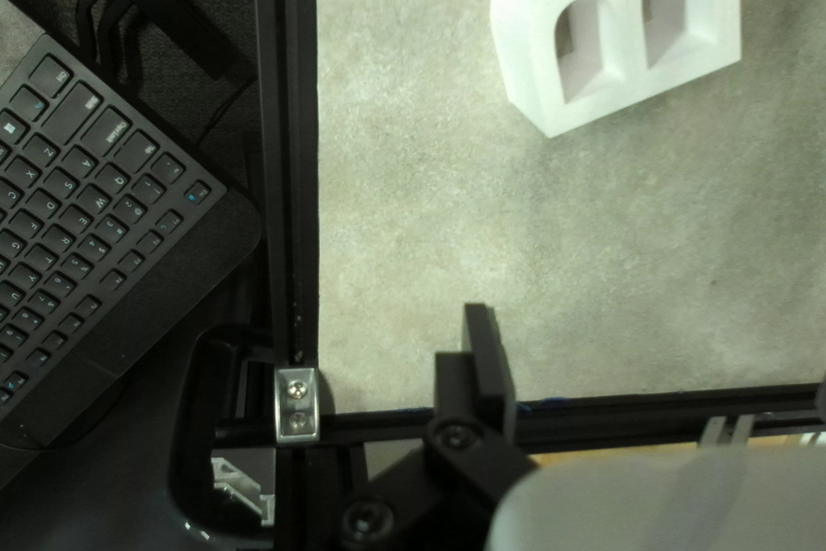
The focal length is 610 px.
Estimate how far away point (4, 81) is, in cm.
35.1
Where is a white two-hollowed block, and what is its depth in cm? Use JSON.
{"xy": [593, 54], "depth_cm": 19.7}
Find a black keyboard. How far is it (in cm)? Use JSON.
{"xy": [64, 196], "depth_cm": 37.7}
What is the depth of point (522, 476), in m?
0.09
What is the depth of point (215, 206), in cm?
39.9
